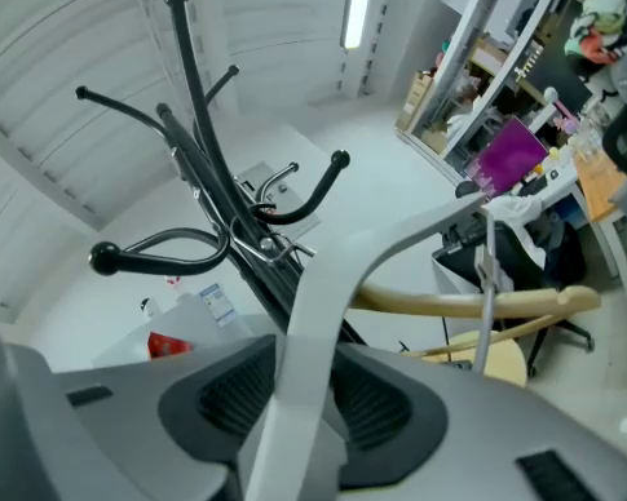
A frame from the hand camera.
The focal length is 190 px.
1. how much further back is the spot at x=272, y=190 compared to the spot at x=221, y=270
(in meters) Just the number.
0.17
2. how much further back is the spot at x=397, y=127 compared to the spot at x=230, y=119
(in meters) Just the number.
0.38
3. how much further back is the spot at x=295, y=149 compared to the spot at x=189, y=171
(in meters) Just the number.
1.09
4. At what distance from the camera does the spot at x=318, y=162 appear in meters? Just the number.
1.27
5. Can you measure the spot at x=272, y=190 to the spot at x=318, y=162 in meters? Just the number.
0.40
